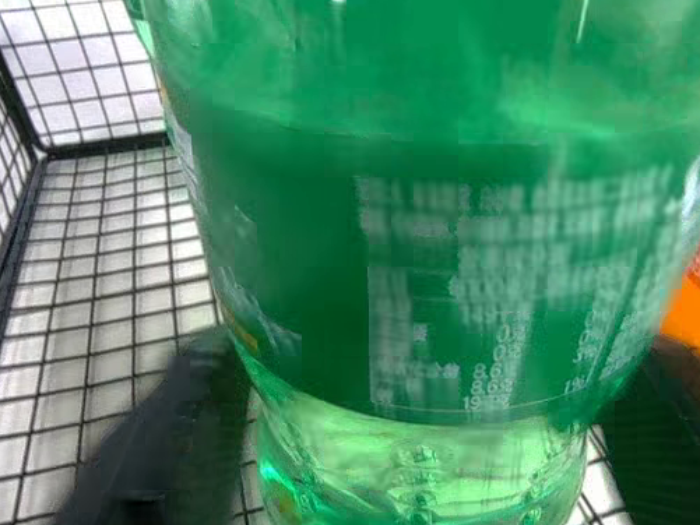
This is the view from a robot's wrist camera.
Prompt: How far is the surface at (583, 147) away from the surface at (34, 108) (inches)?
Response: 12.6 inches

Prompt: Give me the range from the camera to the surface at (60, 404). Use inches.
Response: 6.8 inches

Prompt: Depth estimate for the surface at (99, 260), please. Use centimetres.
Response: 22.3 centimetres

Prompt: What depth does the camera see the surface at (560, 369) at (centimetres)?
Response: 6.1 centimetres

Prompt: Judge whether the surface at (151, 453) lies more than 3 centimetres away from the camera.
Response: Yep

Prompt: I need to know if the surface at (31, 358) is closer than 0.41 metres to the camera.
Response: Yep

